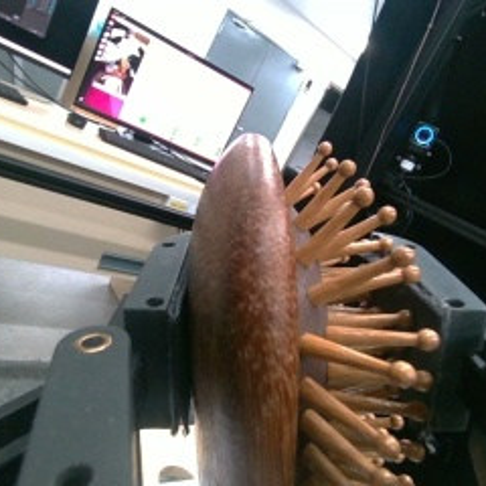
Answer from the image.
Query: I'm wondering whether the monitor located at (150,88) is less wide than 60 cm. Write 1 for yes and 0 for no.
Result: 1
Query: What's your best estimate of how long the monitor located at (150,88) is? Measure in centimeters.
Result: Somewhere around 59 cm.
Query: what is distance of the monitor located at (150,88) to the camera
Measure in centimeters.
Result: 162 cm from the camera.
